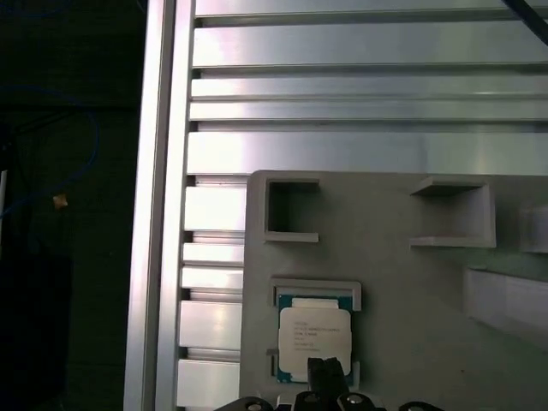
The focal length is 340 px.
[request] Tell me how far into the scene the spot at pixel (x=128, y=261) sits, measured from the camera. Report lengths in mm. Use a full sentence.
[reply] The z-distance from the camera to the spot at pixel (x=128, y=261) is 1102 mm.
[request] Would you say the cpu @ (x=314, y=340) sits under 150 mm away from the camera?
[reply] nope
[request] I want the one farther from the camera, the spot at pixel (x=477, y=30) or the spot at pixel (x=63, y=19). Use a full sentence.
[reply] When the spot at pixel (x=477, y=30) and the spot at pixel (x=63, y=19) are compared by camera distance, the farther is the spot at pixel (x=63, y=19).
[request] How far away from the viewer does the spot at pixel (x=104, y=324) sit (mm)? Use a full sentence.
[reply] The camera is separated from the spot at pixel (x=104, y=324) by 1089 mm.
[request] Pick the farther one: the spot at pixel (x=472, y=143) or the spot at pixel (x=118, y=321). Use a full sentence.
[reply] Seen from the camera, of the spot at pixel (x=472, y=143) and the spot at pixel (x=118, y=321) the further one is the spot at pixel (x=118, y=321).
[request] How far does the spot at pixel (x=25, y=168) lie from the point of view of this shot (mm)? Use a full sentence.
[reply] The spot at pixel (x=25, y=168) lies at roughly 1157 mm from the camera.
